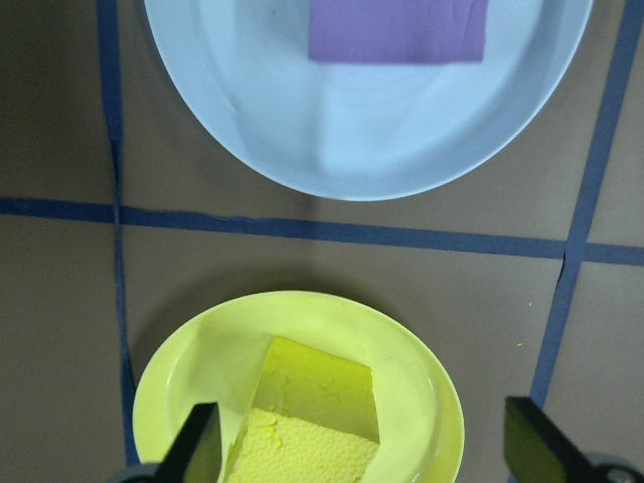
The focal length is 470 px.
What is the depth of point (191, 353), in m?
0.270
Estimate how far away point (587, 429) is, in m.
0.287
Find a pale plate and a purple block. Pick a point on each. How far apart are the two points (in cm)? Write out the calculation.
Pale plate: pixel (363, 133), depth ≈ 23.3 cm
Purple block: pixel (433, 40), depth ≈ 21.6 cm
Gap in the image plane ≈ 5.0 cm
Depth gap = 23.3 - 21.6 = 1.7 cm
Distance = √(gap in the image plane² + depth gap²) = √(5.0² + 1.7²) = 5.3 cm
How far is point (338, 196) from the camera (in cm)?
22.9
